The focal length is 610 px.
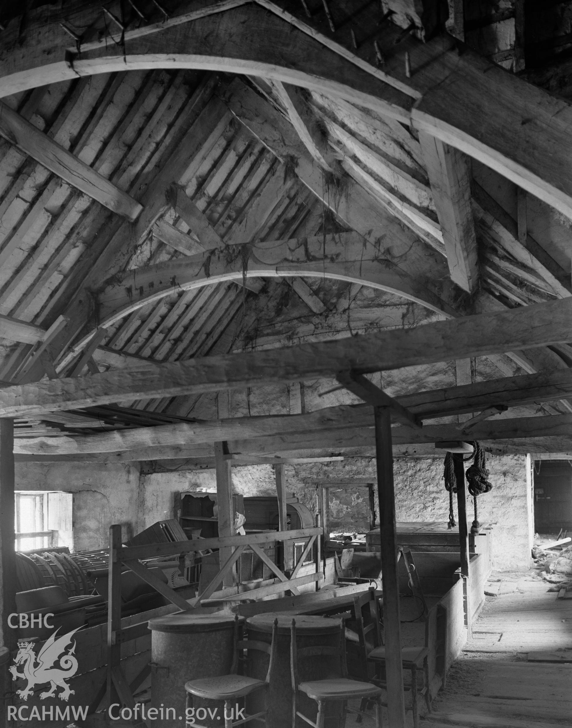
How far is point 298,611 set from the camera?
5617 millimetres

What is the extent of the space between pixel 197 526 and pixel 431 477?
16.6ft

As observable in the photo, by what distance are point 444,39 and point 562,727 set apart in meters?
5.08

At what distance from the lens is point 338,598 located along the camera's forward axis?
6.41 metres

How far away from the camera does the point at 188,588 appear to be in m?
7.78

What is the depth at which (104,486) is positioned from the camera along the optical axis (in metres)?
13.4

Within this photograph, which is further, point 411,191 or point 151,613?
point 151,613

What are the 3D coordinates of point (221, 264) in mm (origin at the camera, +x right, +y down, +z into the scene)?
(-781, -1196, 7340)

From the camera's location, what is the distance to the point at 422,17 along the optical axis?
251cm

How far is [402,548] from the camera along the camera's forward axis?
28.3ft

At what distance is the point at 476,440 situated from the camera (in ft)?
24.5

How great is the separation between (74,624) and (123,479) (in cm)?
848

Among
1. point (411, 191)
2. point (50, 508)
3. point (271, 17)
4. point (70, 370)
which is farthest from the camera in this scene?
point (50, 508)

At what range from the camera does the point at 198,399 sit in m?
14.6

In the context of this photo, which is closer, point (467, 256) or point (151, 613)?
point (467, 256)

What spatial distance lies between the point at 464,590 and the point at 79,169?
745 cm

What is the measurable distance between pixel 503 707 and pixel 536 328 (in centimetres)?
410

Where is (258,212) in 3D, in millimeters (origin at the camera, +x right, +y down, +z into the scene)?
(-444, -2418, 9703)

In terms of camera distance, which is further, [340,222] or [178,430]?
[340,222]

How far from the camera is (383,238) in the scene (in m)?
6.27

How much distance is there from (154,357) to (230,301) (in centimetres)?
205

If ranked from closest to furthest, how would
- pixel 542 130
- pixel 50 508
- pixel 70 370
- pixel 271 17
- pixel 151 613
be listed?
pixel 542 130 → pixel 271 17 → pixel 151 613 → pixel 70 370 → pixel 50 508

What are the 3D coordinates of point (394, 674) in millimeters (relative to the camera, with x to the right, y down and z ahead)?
(706, 2010, 3945)
